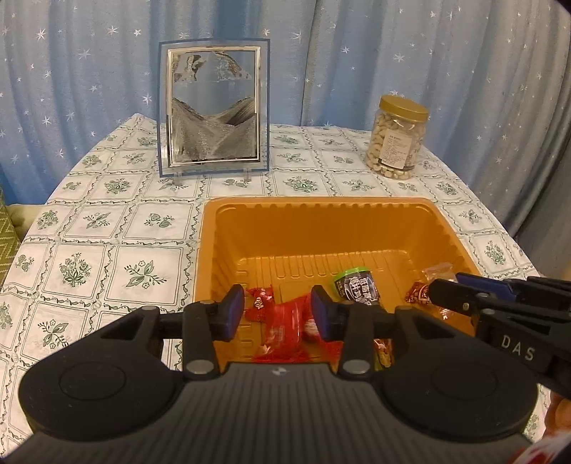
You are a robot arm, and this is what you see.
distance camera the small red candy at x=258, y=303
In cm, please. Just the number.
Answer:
23.9
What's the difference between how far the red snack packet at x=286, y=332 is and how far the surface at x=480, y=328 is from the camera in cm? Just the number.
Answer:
9.7
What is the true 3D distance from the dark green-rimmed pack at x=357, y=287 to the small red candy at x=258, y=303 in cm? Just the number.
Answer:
9.8
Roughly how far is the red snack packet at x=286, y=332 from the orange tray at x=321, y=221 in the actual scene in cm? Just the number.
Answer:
12.9
